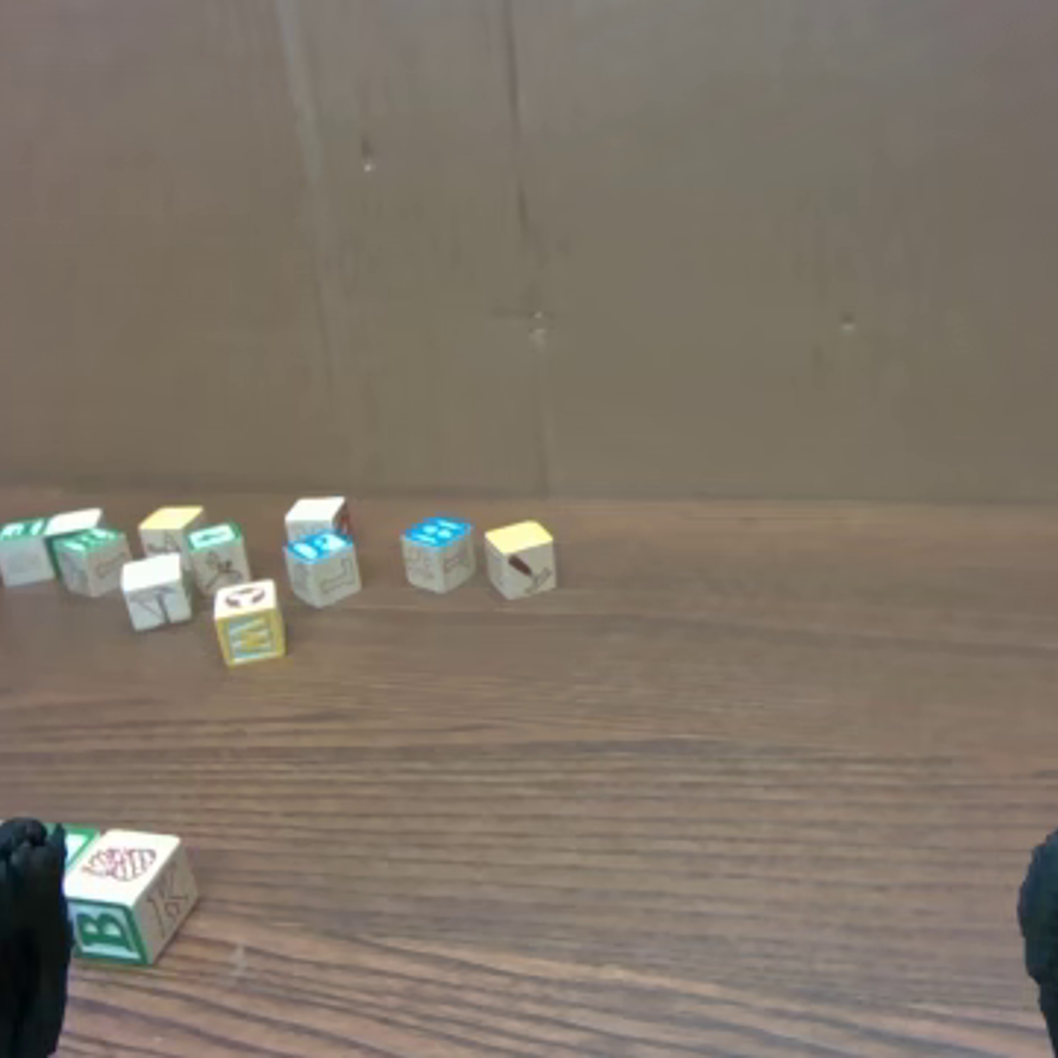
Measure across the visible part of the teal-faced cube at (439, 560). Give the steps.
Real span: about 4.2 cm
Endpoints: (439, 518), (439, 592)
Span in the image = 592 - 518 = 74 px
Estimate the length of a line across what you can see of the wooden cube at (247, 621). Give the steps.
Real span: about 3.8 cm
Endpoints: (241, 587), (255, 659)
Span in the image = sqrt((255 - 241)^2 + (659 - 587)^2) = 73 px
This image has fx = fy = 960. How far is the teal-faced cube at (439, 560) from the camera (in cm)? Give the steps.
Distance = focal length * real span / span in the image = 960 * 4.2 / 74 = 54.5 cm
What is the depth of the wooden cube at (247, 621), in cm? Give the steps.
Distance = focal length * real span / span in the image = 960 * 3.8 / 73 = 50.0 cm
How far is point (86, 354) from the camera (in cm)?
71.1
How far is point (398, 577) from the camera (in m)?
0.563
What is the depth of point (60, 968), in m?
0.095
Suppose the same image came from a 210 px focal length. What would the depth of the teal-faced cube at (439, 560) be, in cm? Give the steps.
Distance = focal length * real span / span in the image = 210 * 4.2 / 74 = 11.9 cm
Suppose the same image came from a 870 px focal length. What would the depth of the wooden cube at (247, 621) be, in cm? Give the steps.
Distance = focal length * real span / span in the image = 870 * 3.8 / 73 = 45.3 cm
